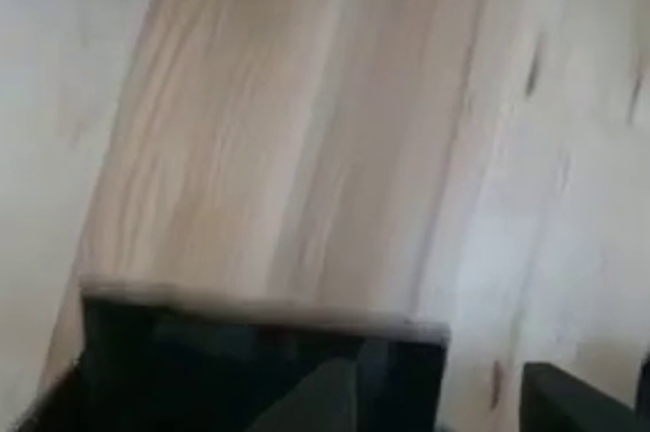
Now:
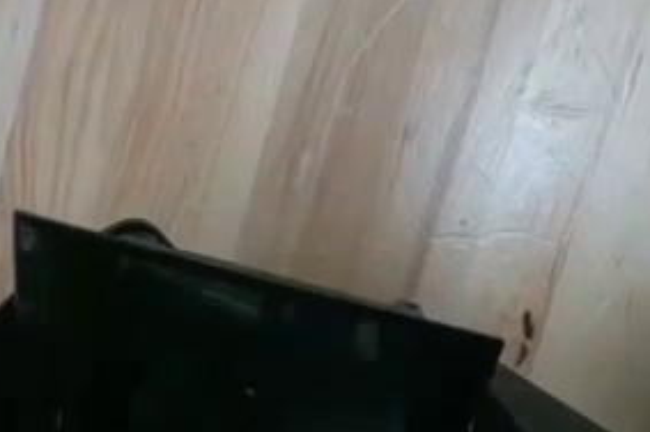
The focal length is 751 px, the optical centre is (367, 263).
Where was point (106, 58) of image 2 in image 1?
[158, 175]
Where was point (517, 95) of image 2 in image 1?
[476, 194]
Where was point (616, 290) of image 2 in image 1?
[565, 345]
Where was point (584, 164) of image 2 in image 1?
[531, 245]
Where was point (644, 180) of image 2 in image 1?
[579, 256]
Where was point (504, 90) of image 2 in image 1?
[464, 191]
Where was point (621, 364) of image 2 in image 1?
hidden
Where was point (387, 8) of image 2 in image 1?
[371, 132]
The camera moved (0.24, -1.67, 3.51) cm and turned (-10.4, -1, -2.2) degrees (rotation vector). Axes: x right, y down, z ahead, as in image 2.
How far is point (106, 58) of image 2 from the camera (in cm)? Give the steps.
In image 1: (158, 175)
Lens distortion: small
Without the rotation = (158, 175) rotated by (10.4, 1, 2.2) degrees = (170, 25)
Parallax in x = 170 - 106 = 64 px
Pixels from centre = 170 - 367 = -197 px
Depth = (focal length × move right - pixels from centre × move ahead) / parallax = (751 × 0.24 - (-197) × 3.51) / 64 = (180.24 - (-691.47)) / 64 = 871.71 / 64 = 13.6 cm
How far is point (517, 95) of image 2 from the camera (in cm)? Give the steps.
In image 1: (476, 194)
Lens distortion: small
Without the rotation = (476, 194) rotated by (10.4, 1, 2.2) degrees = (499, 57)
Parallax in y = 57 - 95 = -38 px
Pixels from centre = 57 - 263 = -206 px
Depth = (focal length × move down - pixels from centre × move ahead) / parallax = (751 × (-1.67) - (-206) × 3.51) / (-38) = (-1254.17 - (-723.06)) / (-38) = -531.11 / (-38) = 14.0 cm
